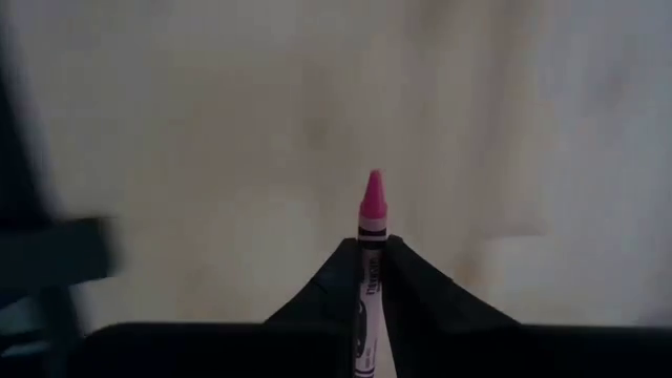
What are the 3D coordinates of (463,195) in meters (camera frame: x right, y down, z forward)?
(0.062, 0.003, 0.168)

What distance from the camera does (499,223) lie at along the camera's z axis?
17.7cm

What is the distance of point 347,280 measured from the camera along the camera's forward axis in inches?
2.86

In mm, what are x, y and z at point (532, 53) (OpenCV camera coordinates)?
(88, -62, 153)

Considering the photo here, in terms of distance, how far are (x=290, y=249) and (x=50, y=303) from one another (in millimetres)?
105

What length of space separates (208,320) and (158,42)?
4.88 inches

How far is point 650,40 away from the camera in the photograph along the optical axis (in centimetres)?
16.2

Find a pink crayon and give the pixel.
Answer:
(372,205)

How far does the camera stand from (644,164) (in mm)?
183

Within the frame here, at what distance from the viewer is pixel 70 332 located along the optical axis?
15.3cm

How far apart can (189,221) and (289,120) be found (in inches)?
2.42

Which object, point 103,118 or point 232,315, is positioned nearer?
point 103,118

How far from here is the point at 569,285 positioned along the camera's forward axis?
20.0cm

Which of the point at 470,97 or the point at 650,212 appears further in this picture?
the point at 650,212

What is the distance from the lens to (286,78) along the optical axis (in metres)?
0.137

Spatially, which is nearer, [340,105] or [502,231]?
[340,105]

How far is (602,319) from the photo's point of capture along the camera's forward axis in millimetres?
214

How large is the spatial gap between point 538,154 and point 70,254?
0.712 ft
